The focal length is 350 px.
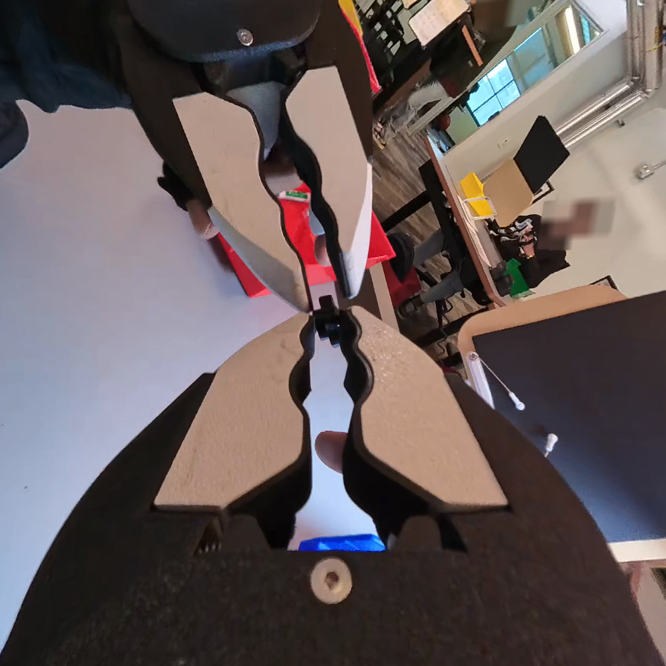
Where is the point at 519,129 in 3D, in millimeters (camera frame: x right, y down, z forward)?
(2496, -2715, 4663)

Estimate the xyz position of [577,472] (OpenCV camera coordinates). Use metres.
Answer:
(0.302, 0.173, 0.425)

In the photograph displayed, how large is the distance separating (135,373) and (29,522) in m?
0.123

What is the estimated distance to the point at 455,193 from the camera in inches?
82.40

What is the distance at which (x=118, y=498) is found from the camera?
6.4cm

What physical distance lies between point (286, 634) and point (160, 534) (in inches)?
1.10

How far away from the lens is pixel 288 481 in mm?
68

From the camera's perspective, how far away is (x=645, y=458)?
0.410 m

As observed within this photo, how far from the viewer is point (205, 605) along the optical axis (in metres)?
0.046

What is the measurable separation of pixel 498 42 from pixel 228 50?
403.1 cm

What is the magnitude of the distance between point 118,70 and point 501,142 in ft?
18.907

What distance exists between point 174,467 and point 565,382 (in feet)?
1.748

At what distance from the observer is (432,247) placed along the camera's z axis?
240.3 cm

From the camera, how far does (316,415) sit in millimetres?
453

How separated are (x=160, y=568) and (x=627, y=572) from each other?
6.939ft

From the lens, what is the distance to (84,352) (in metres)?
0.282

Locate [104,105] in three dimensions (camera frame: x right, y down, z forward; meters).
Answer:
(-0.152, -0.151, 0.231)

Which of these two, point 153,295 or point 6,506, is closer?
point 6,506

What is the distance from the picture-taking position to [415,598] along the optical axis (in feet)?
0.154

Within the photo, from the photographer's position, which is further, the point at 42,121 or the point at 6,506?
the point at 42,121
